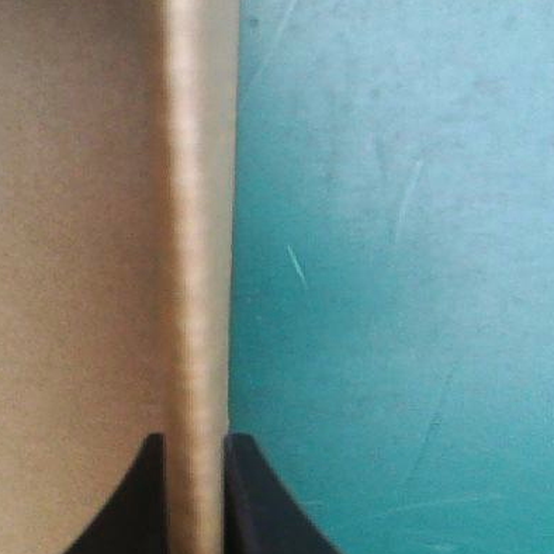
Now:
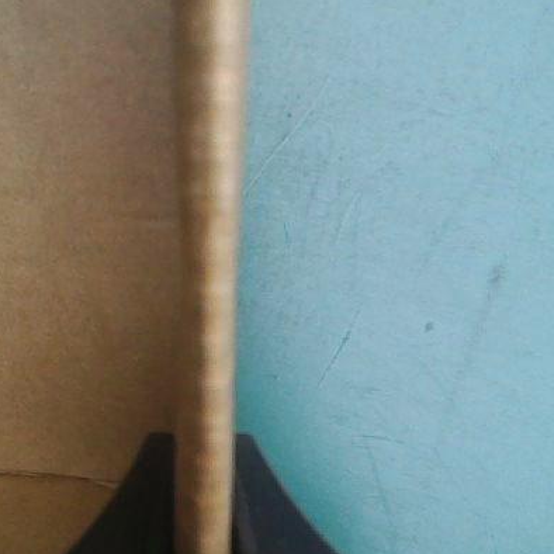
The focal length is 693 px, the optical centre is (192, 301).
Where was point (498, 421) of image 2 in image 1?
out of view
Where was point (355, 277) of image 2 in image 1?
[434, 319]
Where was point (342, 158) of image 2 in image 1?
[378, 90]
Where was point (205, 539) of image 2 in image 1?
moved
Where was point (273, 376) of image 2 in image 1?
[313, 503]
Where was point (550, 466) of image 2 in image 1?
out of view
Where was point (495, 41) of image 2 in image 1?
out of view
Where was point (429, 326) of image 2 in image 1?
out of view
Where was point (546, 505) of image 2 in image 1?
out of view
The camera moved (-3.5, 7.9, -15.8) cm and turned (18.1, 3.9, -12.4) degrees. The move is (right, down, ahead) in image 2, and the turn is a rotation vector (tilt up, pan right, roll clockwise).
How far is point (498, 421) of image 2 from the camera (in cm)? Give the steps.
In image 1: out of view, so can't triangulate
Depth ~ 31.1 cm
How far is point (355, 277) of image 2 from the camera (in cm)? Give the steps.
In image 1: (434, 319)
Lens distortion: small
Without the rotation = (434, 319) rotated by (-18.1, -3.9, 12.4) degrees = (363, 594)
Shift in y = 594 - 277 = 317 px
Pixels from centre = 594 - 301 = 293 px
Depth = (focal length * move down - pixels from centre * move ahead) / shift = (693 * 7.9 - 293 * (-15.8)) / 317 = (5474.7 - (-4629.4)) / 317 = 10104.1 / 317 = 31.9 cm
